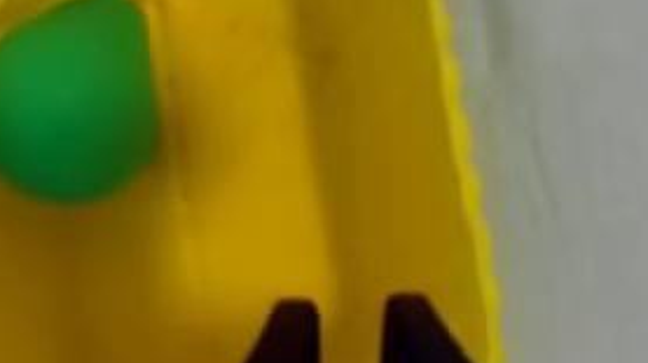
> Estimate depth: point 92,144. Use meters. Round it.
0.31 meters
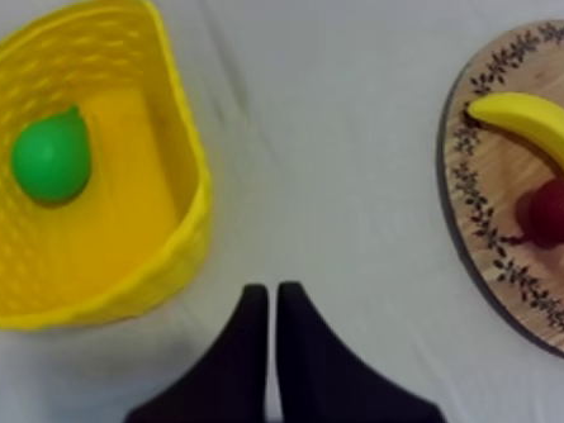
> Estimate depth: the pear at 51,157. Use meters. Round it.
0.36 meters
